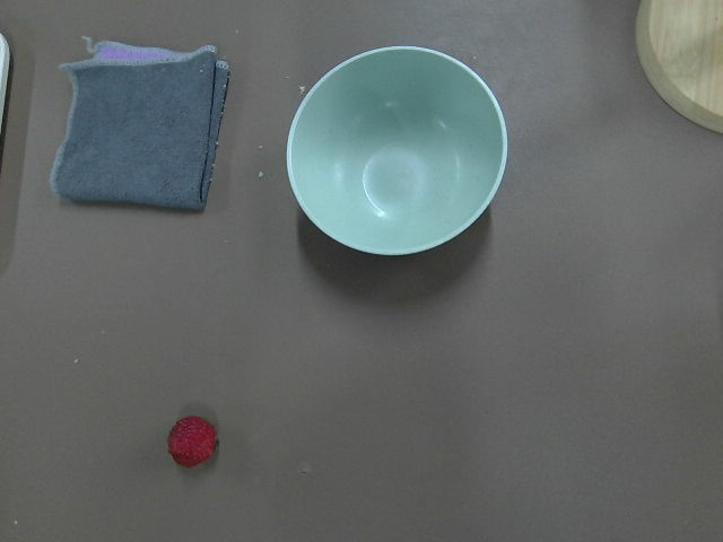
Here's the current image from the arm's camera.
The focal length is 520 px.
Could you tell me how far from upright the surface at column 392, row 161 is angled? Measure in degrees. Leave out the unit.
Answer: 87
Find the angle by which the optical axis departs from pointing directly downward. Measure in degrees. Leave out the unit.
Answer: 13
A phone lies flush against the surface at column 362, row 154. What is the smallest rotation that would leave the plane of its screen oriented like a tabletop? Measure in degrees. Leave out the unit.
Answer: 24
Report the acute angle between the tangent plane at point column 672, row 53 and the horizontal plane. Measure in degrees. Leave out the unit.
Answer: 1
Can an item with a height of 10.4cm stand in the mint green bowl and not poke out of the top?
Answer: no
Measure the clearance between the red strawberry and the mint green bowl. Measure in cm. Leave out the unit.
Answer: 14.8
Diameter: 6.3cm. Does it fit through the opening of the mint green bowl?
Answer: yes
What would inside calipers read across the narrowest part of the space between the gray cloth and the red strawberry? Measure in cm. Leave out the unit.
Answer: 14.8
